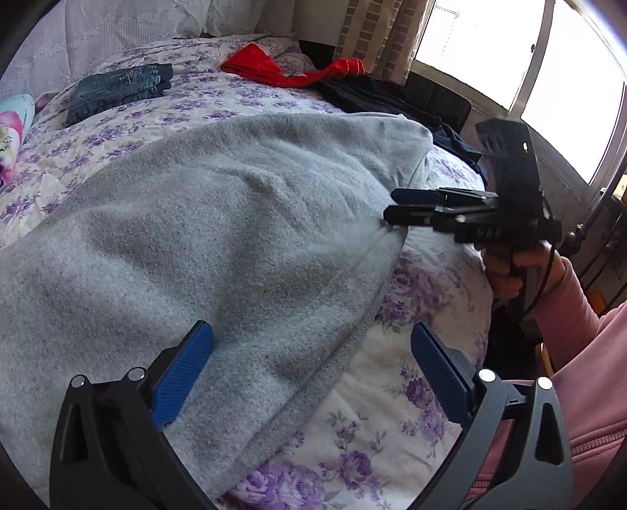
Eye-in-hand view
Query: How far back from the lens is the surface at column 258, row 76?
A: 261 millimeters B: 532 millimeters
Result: B
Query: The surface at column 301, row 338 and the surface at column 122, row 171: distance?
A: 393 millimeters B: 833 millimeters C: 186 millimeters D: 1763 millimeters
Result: C
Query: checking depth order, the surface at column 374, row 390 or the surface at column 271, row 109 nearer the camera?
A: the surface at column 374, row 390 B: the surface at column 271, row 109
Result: A
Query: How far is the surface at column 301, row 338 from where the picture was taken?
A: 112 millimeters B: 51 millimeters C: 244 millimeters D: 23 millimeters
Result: A
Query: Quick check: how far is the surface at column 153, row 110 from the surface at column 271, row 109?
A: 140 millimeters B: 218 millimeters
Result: B
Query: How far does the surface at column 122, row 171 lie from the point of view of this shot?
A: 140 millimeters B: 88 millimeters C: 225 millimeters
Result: A
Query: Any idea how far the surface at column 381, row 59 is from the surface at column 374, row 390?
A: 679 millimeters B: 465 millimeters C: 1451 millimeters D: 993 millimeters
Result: D
